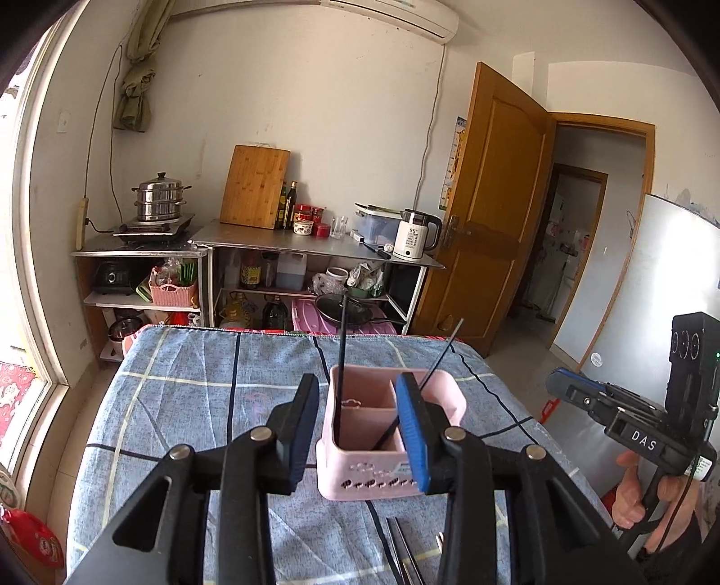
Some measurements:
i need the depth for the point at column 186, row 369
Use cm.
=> The point at column 186, row 369 sits about 39.5cm away.
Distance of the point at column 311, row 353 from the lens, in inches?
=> That's 20.4in.
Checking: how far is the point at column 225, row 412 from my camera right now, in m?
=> It's 0.345m away.
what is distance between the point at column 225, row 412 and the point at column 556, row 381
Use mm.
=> I'd say 395mm.
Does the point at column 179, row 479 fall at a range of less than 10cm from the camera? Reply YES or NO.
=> YES
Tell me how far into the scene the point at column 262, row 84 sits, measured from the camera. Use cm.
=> It's about 105.0cm away.
